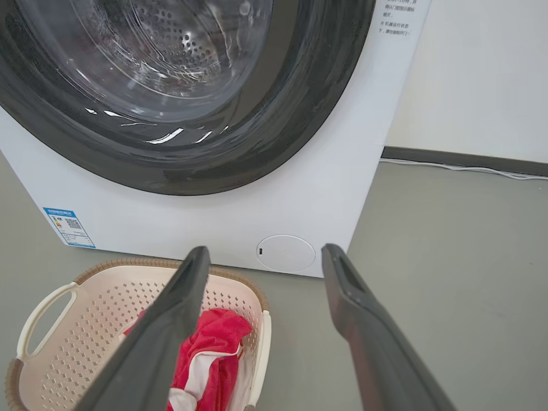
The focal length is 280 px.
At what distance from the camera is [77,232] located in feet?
1.707

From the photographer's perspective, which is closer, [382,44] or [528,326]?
[382,44]

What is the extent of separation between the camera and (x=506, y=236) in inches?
26.13

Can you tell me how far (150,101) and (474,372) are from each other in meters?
0.628

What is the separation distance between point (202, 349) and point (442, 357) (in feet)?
1.265

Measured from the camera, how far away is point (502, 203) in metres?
0.757

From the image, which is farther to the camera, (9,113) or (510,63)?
(510,63)

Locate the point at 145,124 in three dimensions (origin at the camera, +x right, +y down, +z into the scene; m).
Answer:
(-0.173, -0.109, 0.382)

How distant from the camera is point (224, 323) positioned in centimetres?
39.7

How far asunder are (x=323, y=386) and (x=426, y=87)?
2.688 ft

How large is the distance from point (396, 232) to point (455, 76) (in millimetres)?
488

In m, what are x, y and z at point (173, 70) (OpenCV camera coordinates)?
(-0.129, -0.172, 0.366)

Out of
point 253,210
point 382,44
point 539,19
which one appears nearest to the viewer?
point 382,44

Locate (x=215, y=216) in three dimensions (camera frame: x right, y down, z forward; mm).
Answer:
(-100, 19, 477)

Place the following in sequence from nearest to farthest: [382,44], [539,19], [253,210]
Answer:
[382,44], [253,210], [539,19]

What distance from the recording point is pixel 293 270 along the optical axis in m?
0.554

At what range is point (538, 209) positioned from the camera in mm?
735

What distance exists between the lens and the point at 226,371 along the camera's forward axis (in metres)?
0.345

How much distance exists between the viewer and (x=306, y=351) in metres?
0.459

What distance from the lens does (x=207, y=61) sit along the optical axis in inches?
14.17

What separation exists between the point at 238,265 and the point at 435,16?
2.481 feet

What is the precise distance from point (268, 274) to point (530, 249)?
59.1cm

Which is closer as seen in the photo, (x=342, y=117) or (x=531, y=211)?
(x=342, y=117)
